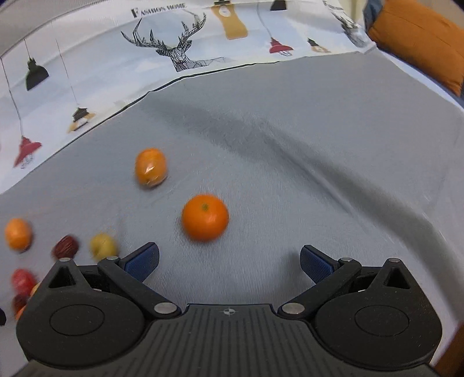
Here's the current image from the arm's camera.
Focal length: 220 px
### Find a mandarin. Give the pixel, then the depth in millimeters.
(205, 217), 155 mm

